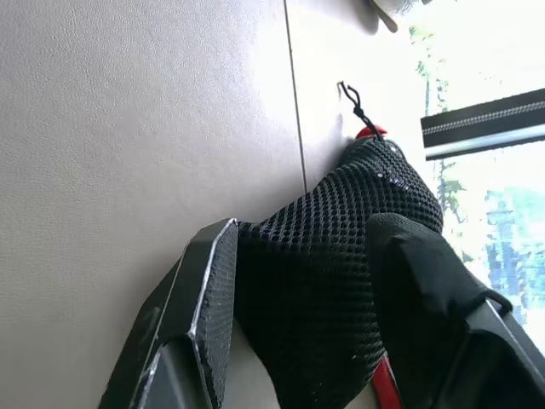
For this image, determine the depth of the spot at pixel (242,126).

Looks like 134mm.

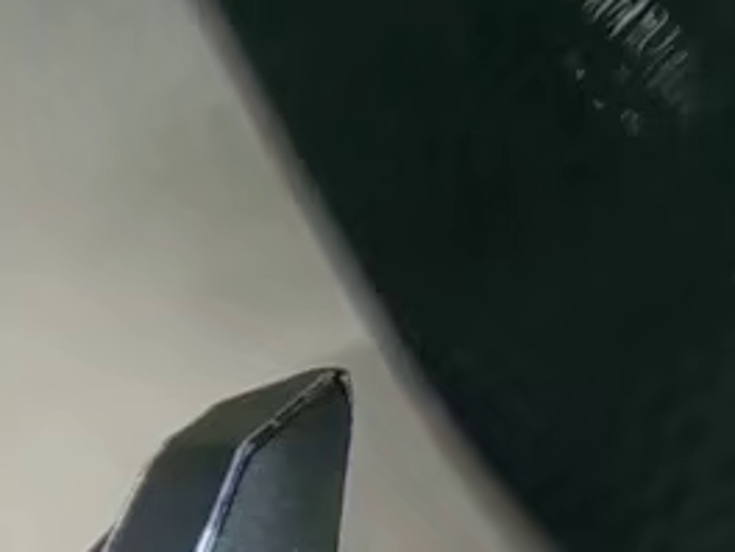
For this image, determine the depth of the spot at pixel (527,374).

Looks like 88mm.

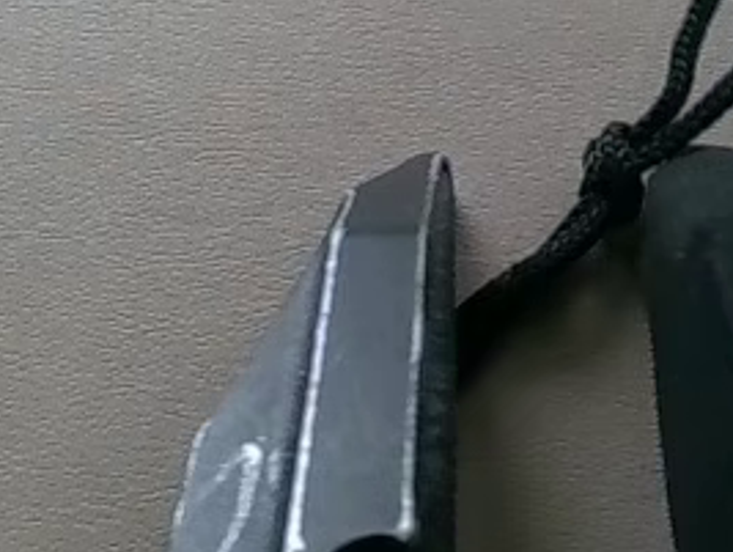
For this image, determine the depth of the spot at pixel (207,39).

Looks like 112mm.

